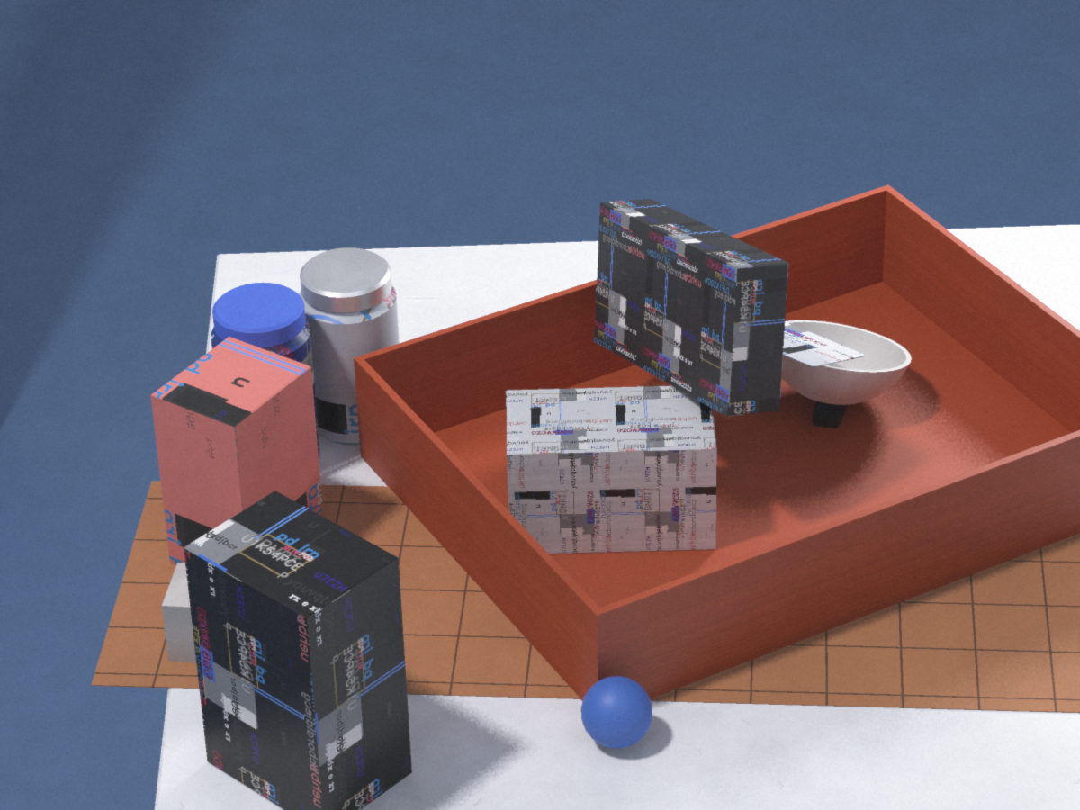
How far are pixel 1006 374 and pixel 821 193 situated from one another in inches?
66.08

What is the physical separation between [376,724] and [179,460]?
24.1 centimetres

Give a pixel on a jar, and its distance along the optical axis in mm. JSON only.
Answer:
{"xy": [346, 329], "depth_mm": 1958}

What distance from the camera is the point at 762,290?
1.843 meters

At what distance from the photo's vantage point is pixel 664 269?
1912 mm

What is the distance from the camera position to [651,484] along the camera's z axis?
188.1cm

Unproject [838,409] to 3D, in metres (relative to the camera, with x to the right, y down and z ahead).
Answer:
(0.190, 0.003, 2.014)

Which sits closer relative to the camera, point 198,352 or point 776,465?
point 776,465

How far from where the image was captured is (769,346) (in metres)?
1.855

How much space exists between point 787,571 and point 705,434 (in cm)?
11.6

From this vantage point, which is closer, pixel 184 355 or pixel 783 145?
pixel 184 355

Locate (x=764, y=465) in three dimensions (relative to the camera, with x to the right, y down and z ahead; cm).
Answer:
(14.0, 3.8, 198.0)

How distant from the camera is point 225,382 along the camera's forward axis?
72.99 inches

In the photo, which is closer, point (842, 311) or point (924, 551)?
point (924, 551)

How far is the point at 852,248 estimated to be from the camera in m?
2.124

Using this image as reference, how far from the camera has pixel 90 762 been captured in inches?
114.39

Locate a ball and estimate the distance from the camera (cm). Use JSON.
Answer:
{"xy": [616, 712], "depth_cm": 174.1}

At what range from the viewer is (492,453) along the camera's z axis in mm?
1998

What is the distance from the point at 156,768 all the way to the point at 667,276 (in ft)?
3.778
